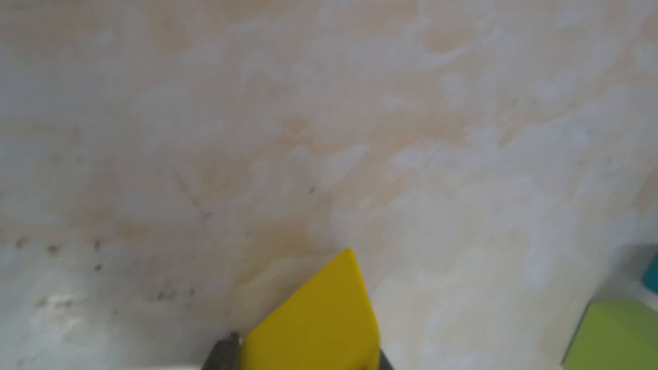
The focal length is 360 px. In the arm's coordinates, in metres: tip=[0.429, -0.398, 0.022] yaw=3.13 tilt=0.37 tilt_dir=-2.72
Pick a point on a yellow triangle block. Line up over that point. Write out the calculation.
Yellow triangle block: pixel (308, 369)
Where the gripper would land: (284, 347)
Offset right in the picture: about -0.003 m
Offset up in the picture: about 0.017 m (measured parallel to the ground, though from here the point appears below the landing spot)
Picture right, in the arm's axes = (cos(yaw), sin(yaw)) = (cos(3.13), sin(3.13)) = (-1.000, 0.012)
Picture up, in the arm's axes = (-sin(yaw), cos(yaw)) = (-0.012, -1.000)
Move = offset right * picture right + offset up * picture up = -0.003 * (-1.000, 0.012) + 0.017 * (-0.012, -1.000) = (0.003, -0.017) m
Target = tip + move = (0.429, -0.398) + (0.003, -0.017) = (0.432, -0.415) m
Length of the move = sqrt(0.003^2 + (-0.017)^2) = 0.017 m
Lined up to begin with (within 0.02 m)? 0.017 < 0.02, so yes
